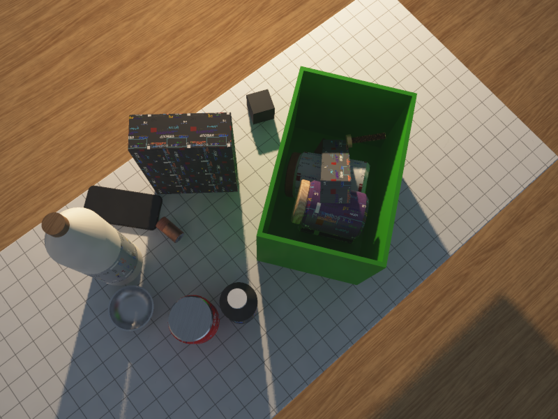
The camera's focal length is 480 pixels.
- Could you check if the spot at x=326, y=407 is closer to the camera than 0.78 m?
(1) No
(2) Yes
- 1
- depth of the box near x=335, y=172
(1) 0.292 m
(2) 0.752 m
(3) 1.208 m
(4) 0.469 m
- 2
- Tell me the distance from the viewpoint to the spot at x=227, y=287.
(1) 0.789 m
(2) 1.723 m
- 1
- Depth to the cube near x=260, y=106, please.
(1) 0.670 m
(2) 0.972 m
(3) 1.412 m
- 2
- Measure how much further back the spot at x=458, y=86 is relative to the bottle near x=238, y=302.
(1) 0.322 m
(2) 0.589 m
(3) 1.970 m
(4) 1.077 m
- 1
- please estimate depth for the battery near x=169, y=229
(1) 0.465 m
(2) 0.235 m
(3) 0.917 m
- 3
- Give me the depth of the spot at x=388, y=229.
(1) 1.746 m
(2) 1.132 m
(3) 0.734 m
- 3
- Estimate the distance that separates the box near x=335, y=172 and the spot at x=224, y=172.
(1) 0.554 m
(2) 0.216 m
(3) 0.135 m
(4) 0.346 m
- 2
